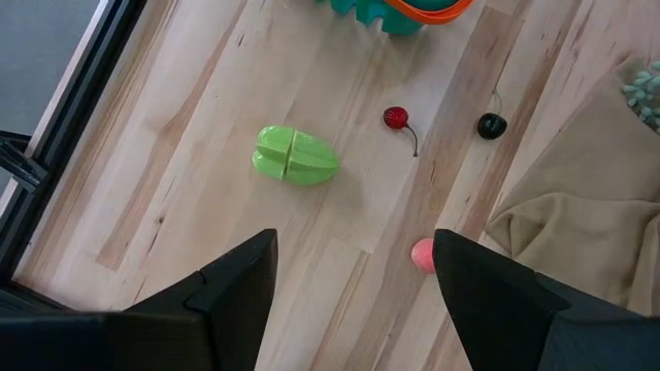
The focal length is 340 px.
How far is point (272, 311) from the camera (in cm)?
32.4
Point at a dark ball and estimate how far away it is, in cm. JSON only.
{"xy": [491, 127], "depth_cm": 31.2}
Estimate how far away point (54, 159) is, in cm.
32.6
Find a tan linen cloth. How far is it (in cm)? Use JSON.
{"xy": [573, 223], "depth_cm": 30.7}
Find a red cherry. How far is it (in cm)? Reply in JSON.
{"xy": [395, 114], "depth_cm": 31.7}
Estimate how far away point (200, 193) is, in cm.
33.0
